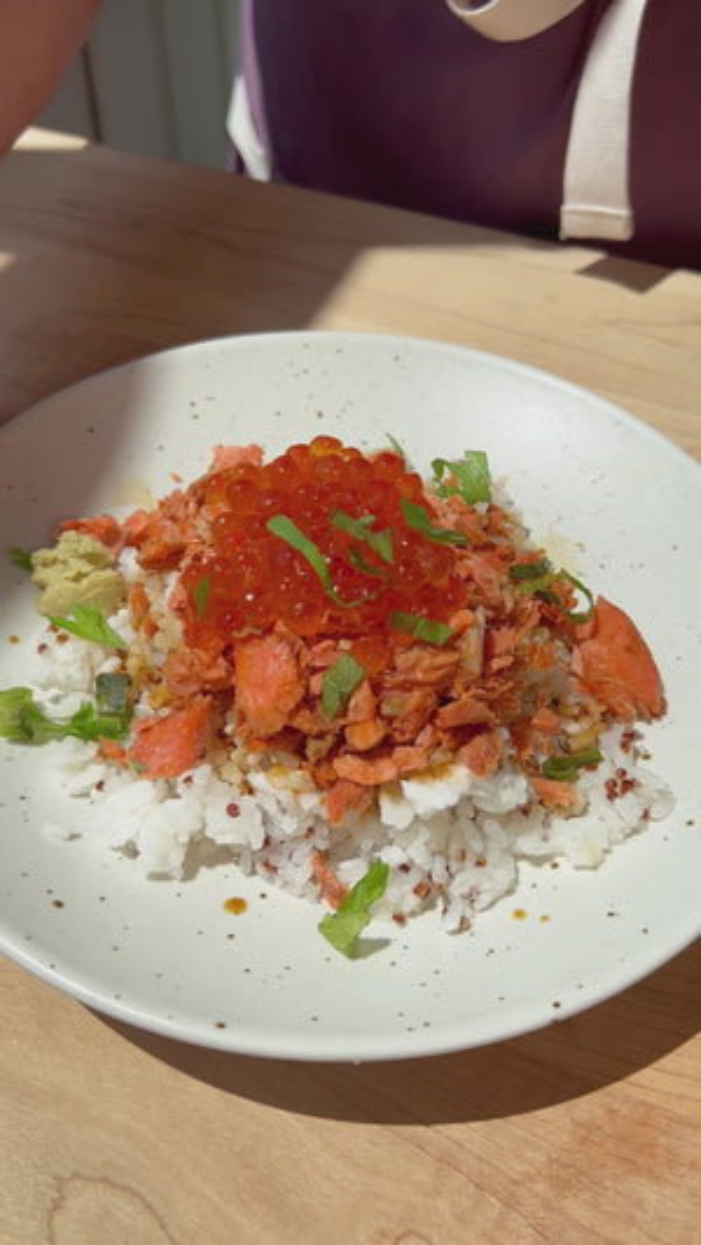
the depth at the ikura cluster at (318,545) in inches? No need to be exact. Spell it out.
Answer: Twenty-three inches.
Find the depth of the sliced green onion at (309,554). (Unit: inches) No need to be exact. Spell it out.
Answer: Twenty-two inches.
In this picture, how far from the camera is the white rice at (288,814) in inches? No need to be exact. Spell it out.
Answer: Twenty-three inches.
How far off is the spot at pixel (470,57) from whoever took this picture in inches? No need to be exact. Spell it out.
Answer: Thirty-three inches.
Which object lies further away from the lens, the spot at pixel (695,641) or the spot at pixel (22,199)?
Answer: The spot at pixel (22,199).
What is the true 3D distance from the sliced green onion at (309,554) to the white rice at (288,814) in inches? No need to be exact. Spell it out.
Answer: Three inches.
